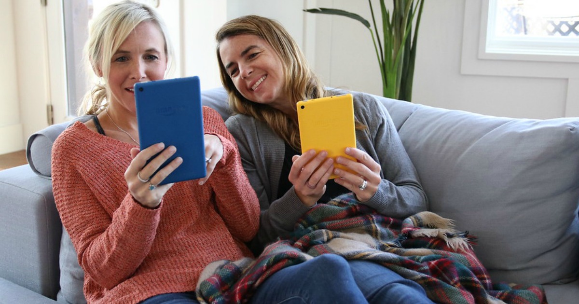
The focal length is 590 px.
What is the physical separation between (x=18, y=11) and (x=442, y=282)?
3.74 meters

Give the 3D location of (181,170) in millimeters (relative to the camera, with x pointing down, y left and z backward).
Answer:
(36, 214, -1177)

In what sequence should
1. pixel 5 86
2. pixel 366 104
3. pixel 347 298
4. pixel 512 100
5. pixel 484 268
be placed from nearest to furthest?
pixel 347 298 < pixel 484 268 < pixel 366 104 < pixel 512 100 < pixel 5 86

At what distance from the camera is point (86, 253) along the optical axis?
1.27m

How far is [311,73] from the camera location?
5.90 ft

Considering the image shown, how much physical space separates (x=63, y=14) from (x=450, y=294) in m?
3.47

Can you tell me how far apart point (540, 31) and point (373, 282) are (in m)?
2.28

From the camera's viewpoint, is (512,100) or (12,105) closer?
(512,100)

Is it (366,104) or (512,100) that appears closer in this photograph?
(366,104)

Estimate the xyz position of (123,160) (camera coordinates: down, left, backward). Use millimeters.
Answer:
(21, 384, -1369)

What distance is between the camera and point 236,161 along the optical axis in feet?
4.70

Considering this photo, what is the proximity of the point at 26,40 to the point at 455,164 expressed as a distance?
11.4ft

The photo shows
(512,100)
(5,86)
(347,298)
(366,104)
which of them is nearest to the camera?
(347,298)

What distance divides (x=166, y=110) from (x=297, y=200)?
0.45m

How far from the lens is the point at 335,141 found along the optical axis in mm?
1358

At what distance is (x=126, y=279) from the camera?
1.30 m

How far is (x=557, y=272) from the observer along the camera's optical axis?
147 centimetres

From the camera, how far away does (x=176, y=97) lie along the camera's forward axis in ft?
3.82

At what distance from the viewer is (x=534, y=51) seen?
2.95 meters

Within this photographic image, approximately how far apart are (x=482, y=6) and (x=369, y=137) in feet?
5.21

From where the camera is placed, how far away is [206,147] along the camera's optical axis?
1.29m

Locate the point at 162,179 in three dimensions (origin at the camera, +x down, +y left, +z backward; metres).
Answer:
(0.05, 0.25, -1.15)

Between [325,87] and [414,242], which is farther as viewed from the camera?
[325,87]
